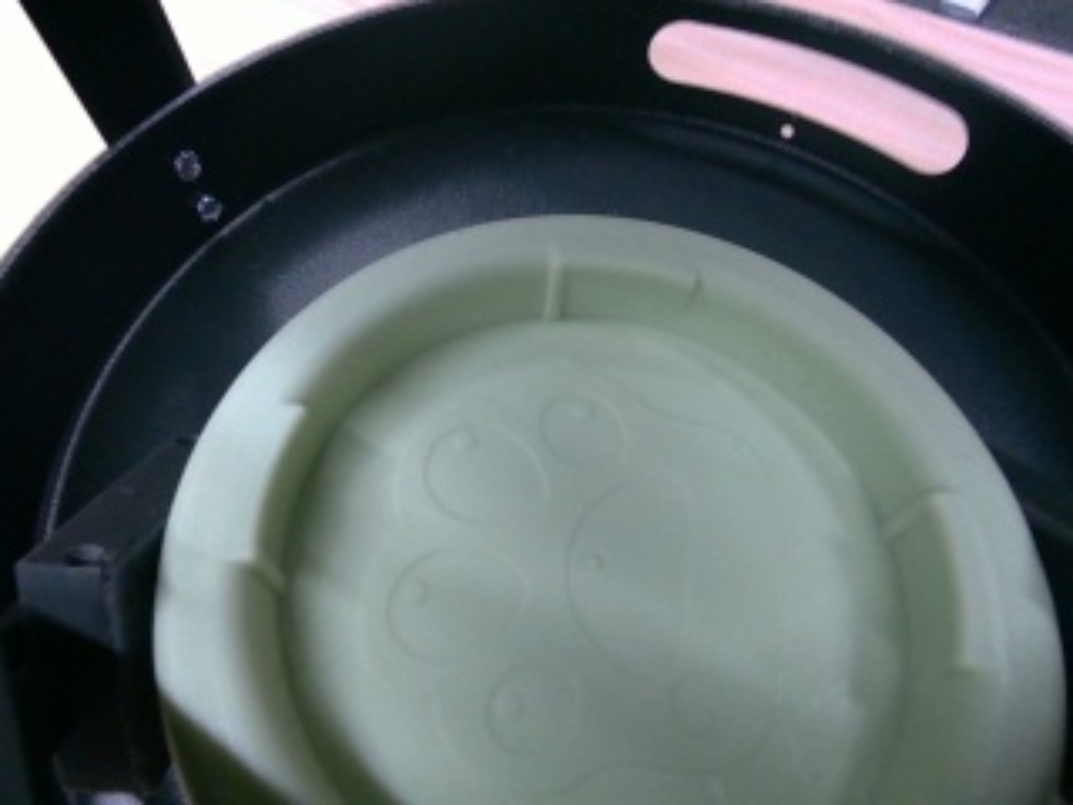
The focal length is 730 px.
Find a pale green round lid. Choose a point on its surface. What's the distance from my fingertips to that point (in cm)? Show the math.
Where the fingertips would meet: pixel (556, 444), depth ≈ 11.2 cm
Pale green round lid: pixel (601, 555), depth ≈ 7.6 cm
Forward = object depth - fingertip depth = 7.6 - 11.2 = -3.6 cm
Right of the fingertips ≈ 0.2 cm
Down from the fingertips ≈ 0.9 cm
Total distance = sqrt(forward^2 + right^2 + down^2) = sqrt((-3.6)^2 + 0.2^2 + 0.9^2) = 3.7 cm
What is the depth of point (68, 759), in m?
0.068
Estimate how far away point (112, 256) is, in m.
0.175
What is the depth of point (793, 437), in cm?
8.1
